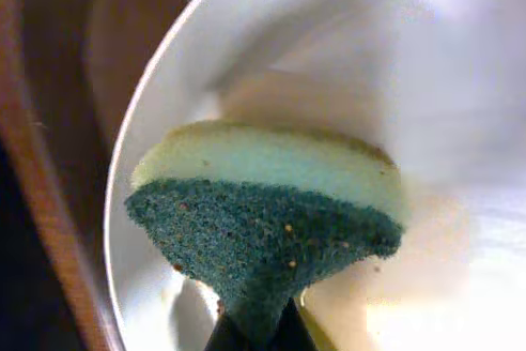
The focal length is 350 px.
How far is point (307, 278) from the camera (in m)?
0.073
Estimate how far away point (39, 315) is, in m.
0.139
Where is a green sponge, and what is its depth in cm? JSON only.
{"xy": [265, 203], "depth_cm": 6.5}
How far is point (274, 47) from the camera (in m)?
0.084
